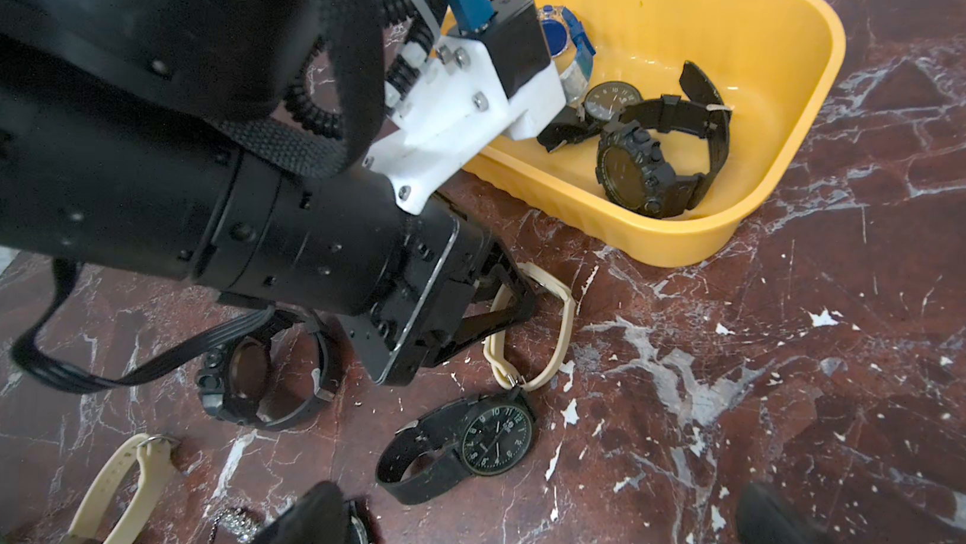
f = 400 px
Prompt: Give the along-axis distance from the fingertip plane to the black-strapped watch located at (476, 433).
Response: 8.5 cm or so.

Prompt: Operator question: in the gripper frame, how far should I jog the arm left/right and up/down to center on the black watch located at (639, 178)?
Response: The sideways and vertical offset from the gripper's axis to the black watch located at (639, 178) is 5.5 cm to the right and 3.2 cm up.

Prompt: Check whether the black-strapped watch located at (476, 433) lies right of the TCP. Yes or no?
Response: no

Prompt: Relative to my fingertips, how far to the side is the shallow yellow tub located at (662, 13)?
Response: 8.3 cm to the right to line up with the shallow yellow tub located at (662, 13).

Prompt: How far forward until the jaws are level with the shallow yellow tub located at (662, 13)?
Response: Approximately 25.5 cm.

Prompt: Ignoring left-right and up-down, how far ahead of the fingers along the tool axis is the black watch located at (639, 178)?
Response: Looks like 15.9 cm.

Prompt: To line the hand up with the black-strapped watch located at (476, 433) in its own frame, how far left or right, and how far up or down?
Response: The alignment correction needed for the black-strapped watch located at (476, 433) in the gripper's own frame is 3.2 cm to the left and 7.1 cm down.

